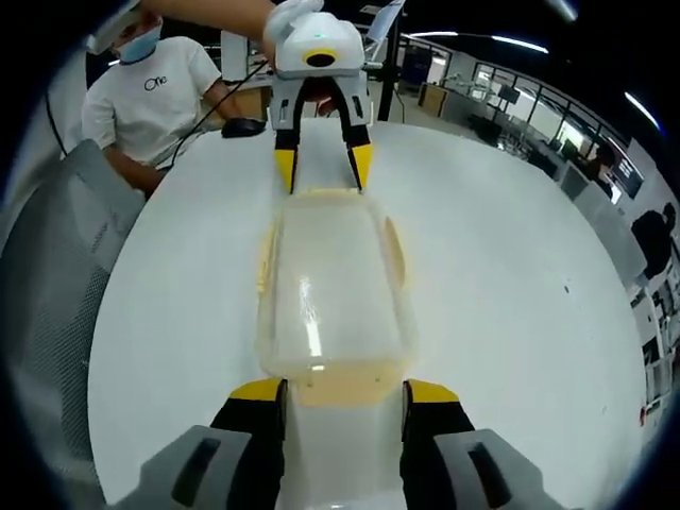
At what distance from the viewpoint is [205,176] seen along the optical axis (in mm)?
262

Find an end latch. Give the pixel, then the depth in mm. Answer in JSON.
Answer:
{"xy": [345, 383], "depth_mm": 132}

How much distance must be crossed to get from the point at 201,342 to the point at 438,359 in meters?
0.176

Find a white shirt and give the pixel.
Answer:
(159, 90)

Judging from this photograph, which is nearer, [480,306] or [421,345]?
[421,345]

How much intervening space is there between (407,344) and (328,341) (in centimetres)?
5.7

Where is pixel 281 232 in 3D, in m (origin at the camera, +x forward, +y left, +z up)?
(0.204, 0.057, 0.039)

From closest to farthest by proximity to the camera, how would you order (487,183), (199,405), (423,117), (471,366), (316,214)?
(199,405), (471,366), (316,214), (487,183), (423,117)

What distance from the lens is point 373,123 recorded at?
0.431 meters

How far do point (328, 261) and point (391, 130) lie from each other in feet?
1.315

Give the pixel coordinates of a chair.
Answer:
[53, 276]

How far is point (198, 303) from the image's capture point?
155 mm

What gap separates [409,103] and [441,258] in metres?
5.372

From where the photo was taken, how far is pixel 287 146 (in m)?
0.187

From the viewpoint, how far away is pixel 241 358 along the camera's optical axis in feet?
0.445

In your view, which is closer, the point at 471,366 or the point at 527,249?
the point at 471,366

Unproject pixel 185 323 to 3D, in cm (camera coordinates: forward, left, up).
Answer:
(14.3, 12.4, -4.0)

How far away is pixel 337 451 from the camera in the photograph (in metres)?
0.107

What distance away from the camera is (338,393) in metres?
0.128

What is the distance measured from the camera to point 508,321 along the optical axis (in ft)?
0.549
